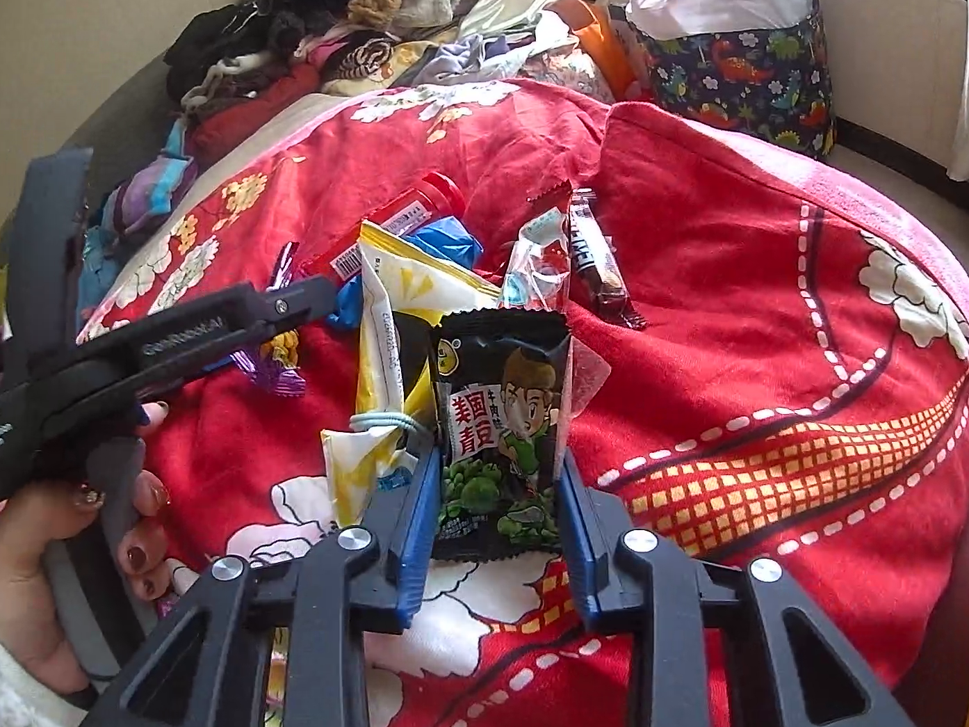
In a depth image where larger numbers mean farther from the camera, which would have the larger value, the black snack packet at x=498, y=365 or the barcode at x=347, y=265?
the barcode
If I'm facing the camera, should I look to my left or right of the barcode at x=347, y=265 to find the black snack packet at x=498, y=365?
left
If tape were laid horizontally from the left edge of the picture, which would it reach using less tape, the barcode at x=347, y=265 or the black snack packet at x=498, y=365?
the barcode
If a radar at the camera scanned the scene, which of the barcode at x=347, y=265 or the black snack packet at x=498, y=365 would give the longer echo delay?
the barcode
